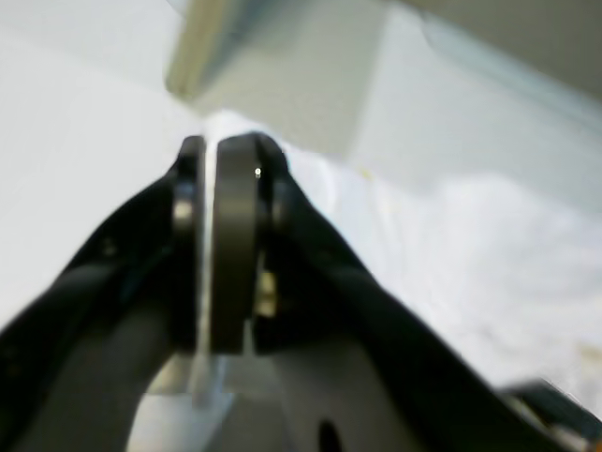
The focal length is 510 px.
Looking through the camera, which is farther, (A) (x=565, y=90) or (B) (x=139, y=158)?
(A) (x=565, y=90)

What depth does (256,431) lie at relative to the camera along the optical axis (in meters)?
0.310

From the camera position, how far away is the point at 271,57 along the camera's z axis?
491 millimetres

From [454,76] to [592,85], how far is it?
15.8 centimetres

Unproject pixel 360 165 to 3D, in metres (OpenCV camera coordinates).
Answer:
(0.051, -0.054, 0.462)

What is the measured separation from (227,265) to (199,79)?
347mm

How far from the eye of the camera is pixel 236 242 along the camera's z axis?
3.72 inches

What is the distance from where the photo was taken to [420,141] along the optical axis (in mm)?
514

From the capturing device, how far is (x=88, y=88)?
0.389 m

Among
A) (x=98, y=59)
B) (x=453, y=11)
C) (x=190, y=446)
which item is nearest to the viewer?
(x=190, y=446)

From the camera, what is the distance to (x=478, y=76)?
60.9cm

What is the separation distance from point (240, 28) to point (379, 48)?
0.537 ft

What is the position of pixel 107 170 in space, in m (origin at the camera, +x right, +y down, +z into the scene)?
(-0.144, -0.041, 0.361)

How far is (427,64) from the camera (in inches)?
22.96

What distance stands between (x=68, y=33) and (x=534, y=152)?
48.1 cm

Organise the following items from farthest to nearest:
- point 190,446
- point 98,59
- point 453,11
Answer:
point 453,11 > point 98,59 > point 190,446

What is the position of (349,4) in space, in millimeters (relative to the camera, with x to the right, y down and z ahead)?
(55, -257, 586)

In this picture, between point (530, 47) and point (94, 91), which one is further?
point (530, 47)

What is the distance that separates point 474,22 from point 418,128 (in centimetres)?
17.0

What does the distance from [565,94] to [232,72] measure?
0.409 m

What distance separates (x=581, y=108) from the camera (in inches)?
25.36

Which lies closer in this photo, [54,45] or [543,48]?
[54,45]

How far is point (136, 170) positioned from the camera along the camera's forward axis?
370 millimetres
